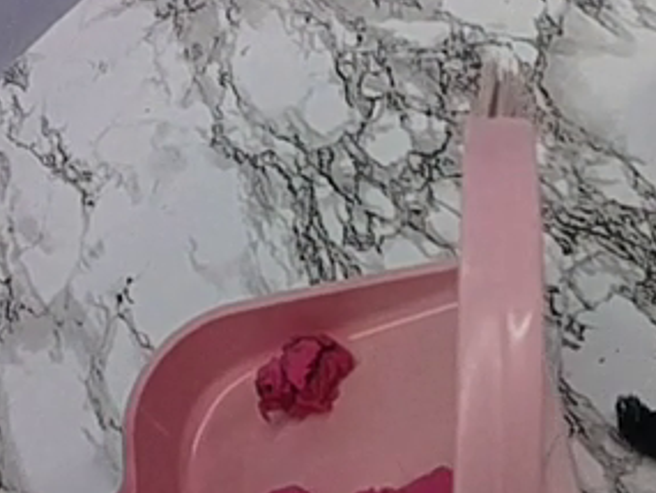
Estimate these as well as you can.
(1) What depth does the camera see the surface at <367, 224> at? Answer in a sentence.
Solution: The distance between the lens and the surface at <367, 224> is 36.0 cm.
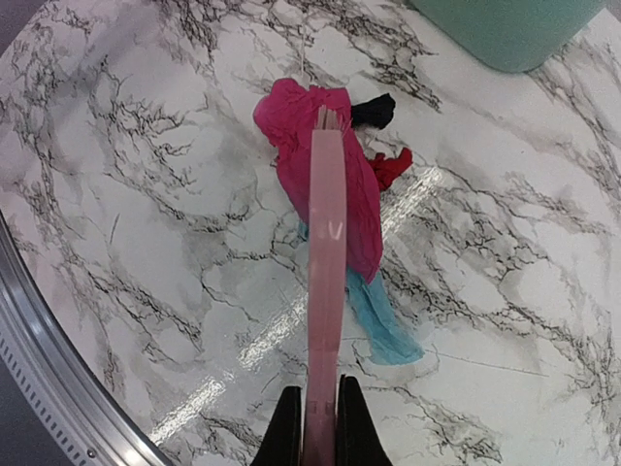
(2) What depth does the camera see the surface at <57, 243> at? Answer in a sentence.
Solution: The distance between the lens and the surface at <57, 243> is 27.2 cm.
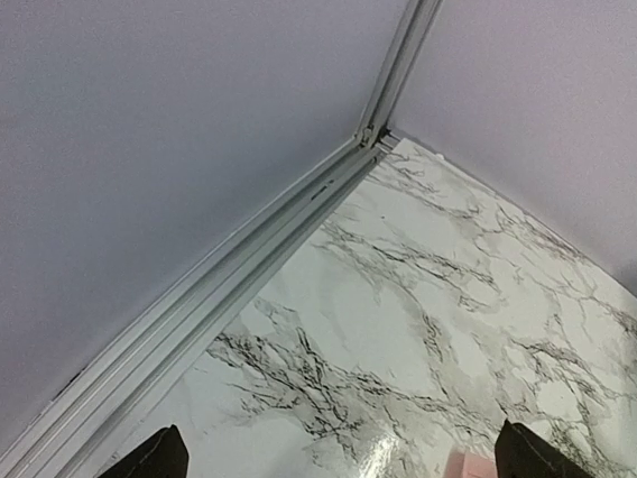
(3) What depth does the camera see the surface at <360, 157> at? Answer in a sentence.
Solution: The distance between the lens and the surface at <360, 157> is 44.0 cm.
